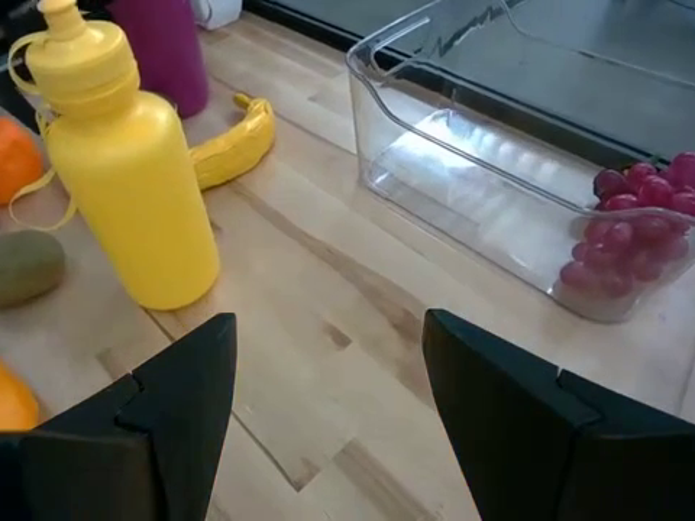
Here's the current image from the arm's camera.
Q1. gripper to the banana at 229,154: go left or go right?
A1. left

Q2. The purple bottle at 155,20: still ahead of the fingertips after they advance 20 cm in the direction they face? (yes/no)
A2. Yes.

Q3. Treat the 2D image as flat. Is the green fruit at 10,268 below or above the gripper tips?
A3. Above.

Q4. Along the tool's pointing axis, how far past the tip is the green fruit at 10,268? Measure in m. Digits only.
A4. 0.202

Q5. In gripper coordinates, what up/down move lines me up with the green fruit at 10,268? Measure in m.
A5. down by 0.066

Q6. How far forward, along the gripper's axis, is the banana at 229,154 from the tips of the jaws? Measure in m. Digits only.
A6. 0.310

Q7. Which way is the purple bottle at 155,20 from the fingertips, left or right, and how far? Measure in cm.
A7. left by 13.6

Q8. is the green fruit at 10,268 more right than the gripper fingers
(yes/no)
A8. No.

